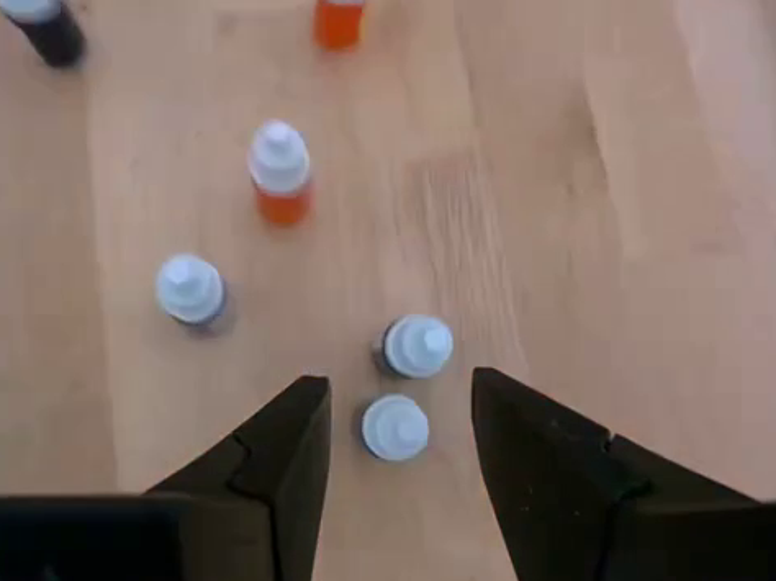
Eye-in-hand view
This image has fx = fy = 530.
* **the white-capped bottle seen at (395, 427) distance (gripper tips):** 34 millimetres
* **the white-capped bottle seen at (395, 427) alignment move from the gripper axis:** right by 1 millimetre, down by 25 millimetres
